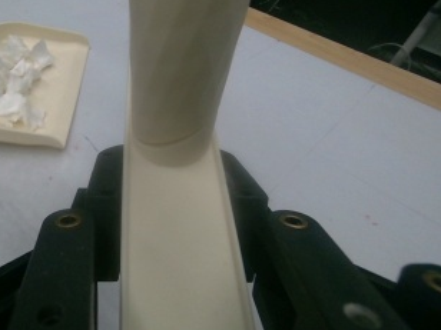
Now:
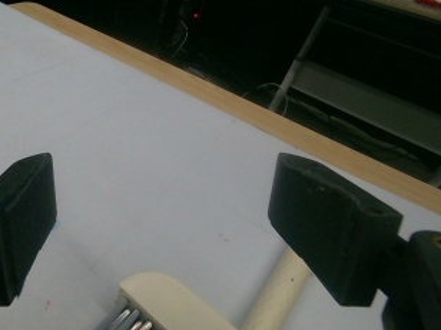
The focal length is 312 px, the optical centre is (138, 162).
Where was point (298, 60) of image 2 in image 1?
[433, 12]
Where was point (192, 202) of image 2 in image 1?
[330, 178]
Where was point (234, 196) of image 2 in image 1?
[381, 175]
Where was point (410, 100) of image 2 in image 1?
out of view
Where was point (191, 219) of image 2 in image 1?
[330, 197]
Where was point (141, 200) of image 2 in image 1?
[270, 172]
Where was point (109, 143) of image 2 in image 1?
[229, 109]
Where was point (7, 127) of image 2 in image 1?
[124, 90]
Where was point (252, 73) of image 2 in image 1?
[364, 32]
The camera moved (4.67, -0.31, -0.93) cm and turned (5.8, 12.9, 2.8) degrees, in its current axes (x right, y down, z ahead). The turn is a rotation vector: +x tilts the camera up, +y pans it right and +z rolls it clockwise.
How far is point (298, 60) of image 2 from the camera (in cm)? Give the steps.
Match in image 1: (433, 12)
Lens distortion: small
Without the rotation = (433, 12) rotated by (-5.8, -12.9, -2.8) degrees = (309, 59)
Disparity in x = 309 - 298 = 11 px
Pixels from centre = 309 - 138 = 171 px
Depth = (focal length * move right - pixels from centre * move ahead) / disparity = (312 * 4.67 - 171 * (-0.93)) / 11 = (1457.04 - (-159.03)) / 11 = 1616.07 / 11 = 146.9 cm
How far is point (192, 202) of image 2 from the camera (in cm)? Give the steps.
Match in image 1: (330, 178)
Lens distortion: small
Without the rotation = (330, 178) rotated by (-5.8, -12.9, -2.8) degrees = (246, 200)
Disparity in x = 246 - 192 = 54 px
Pixels from centre = 246 - 138 = 108 px
Depth = (focal length * move right - pixels from centre * move ahead) / disparity = (312 * 4.67 - 108 * (-0.93)) / 54 = (1457.04 - (-100.44)) / 54 = 1557.48 / 54 = 28.8 cm
